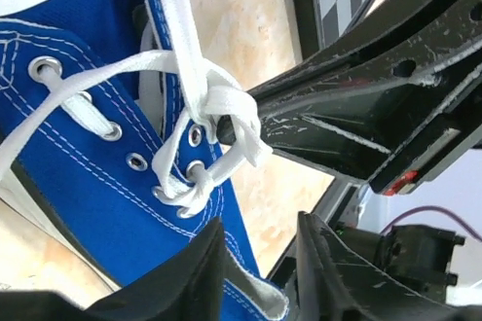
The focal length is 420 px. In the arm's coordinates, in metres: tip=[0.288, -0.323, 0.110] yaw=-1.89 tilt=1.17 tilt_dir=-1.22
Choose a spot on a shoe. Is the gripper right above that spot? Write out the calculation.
Shoe: pixel (70, 160)
Spot straight below the gripper: (157, 201)
Offset right in the image ~ -0.025 m
Offset up in the image ~ 0.021 m
Image right, in the arm's axes = (cos(yaw), sin(yaw)) = (cos(-1.89), sin(-1.89)) = (-0.314, -0.949)
Image up, in the arm's axes = (-sin(yaw), cos(yaw)) = (0.949, -0.314)
Move = offset right * image right + offset up * image up = -0.025 * (-0.314, -0.949) + 0.021 * (0.949, -0.314) = (0.028, 0.017) m
Target = tip + move = (0.288, -0.323) + (0.028, 0.017) = (0.316, -0.306) m
Length of the move = sqrt(0.028**2 + 0.017**2) = 0.033 m
Lined up (within 0.02 m)? 0.033 >= 0.02, so no
